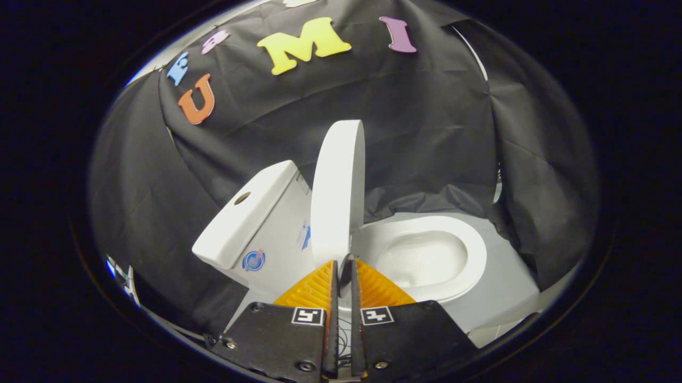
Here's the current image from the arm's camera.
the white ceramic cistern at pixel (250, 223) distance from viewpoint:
11 inches
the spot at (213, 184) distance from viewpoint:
40 inches
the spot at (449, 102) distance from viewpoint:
26 inches
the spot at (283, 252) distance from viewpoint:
13 inches
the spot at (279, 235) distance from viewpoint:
14 inches
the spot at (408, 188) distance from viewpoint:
42 inches
